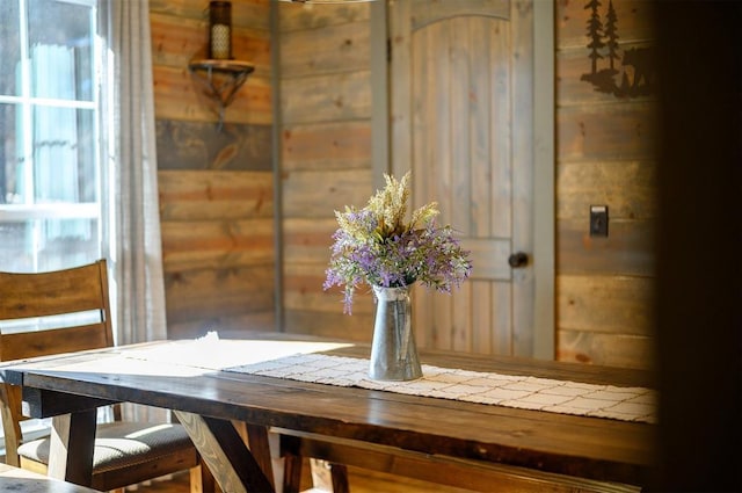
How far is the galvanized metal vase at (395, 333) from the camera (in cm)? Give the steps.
Endpoints: (399, 287), (394, 381)
Physical size ≈ 23.8 cm
Size in the image = sqrt((399 - 394)^2 + (381 - 287)^2) = 94 px
Focal length ≈ 1030 px
Distance = focal length * physical size / size in the image = 1030 * 23.8 / 94 = 260.8 cm
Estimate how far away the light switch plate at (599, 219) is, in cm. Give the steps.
Endpoints: (599, 205), (599, 237)
Physical size ≈ 12.4 cm
Size in the image = 237 - 205 = 32 px
Distance = focal length * physical size / size in the image = 1030 * 12.4 / 32 = 399.1 cm
